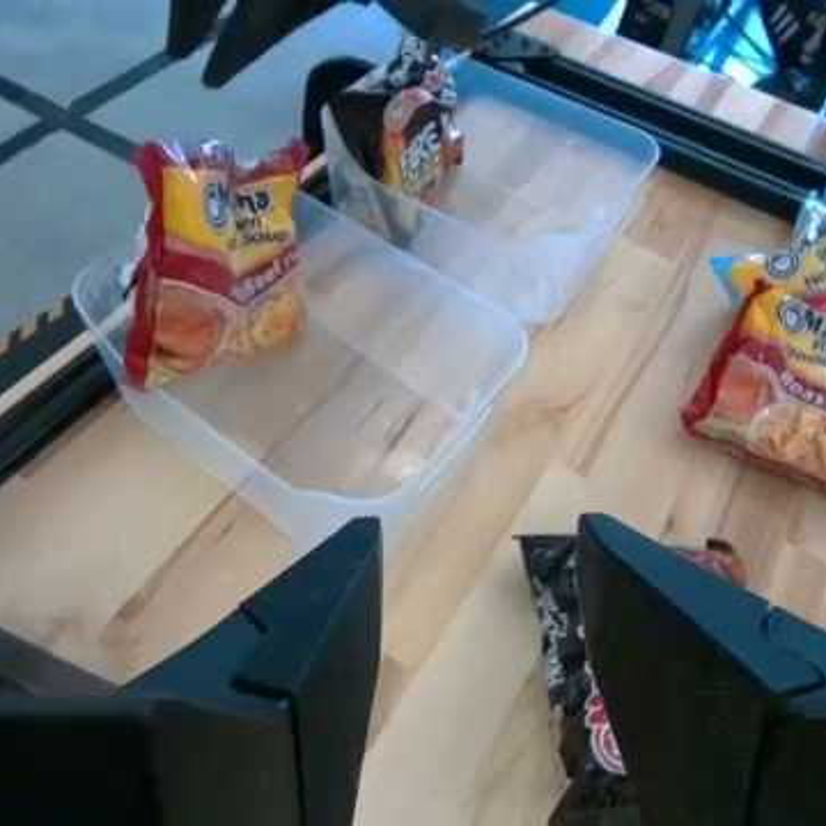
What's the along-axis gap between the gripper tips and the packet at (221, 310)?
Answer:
11.0 in
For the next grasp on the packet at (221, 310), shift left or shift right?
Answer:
Left
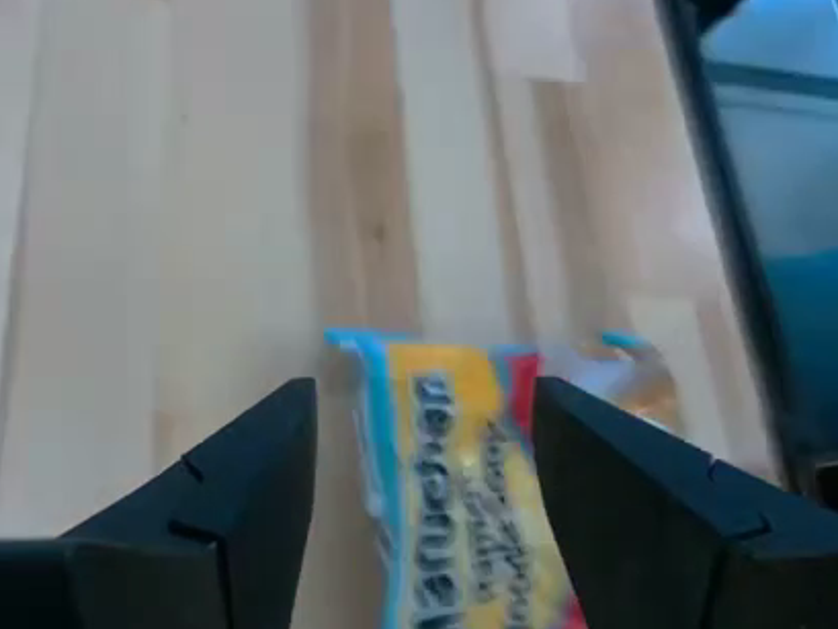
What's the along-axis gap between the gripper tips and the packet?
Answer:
1.7 in
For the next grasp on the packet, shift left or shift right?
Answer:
Right
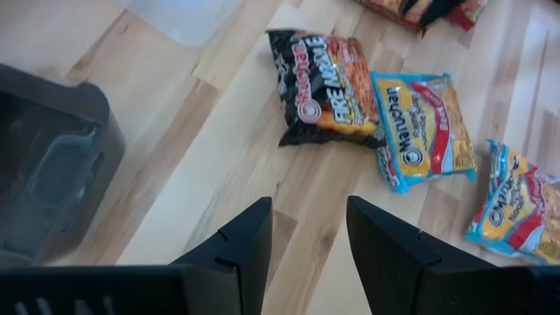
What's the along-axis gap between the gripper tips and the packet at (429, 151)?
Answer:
7.7 in
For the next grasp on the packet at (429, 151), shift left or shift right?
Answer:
Right
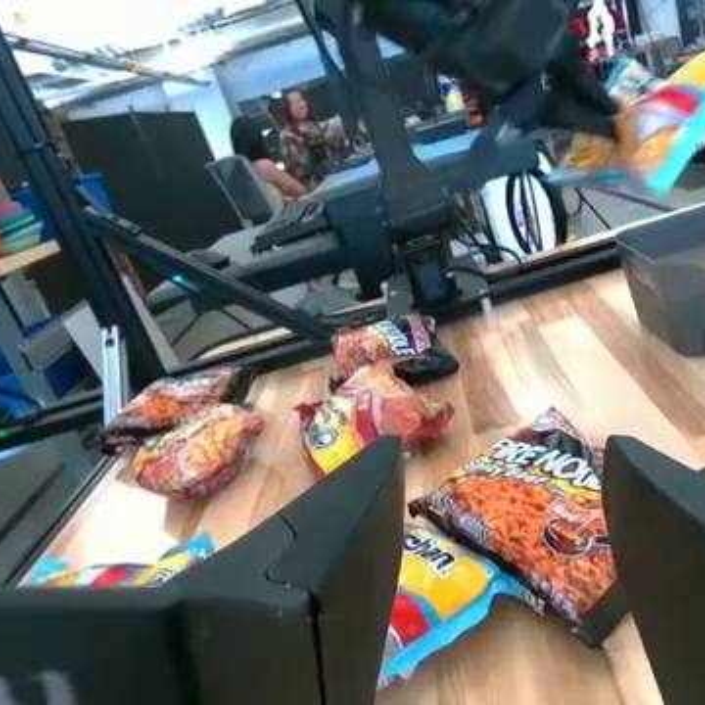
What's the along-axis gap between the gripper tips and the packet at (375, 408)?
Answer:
13.6 in
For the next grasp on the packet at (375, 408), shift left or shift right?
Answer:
Left
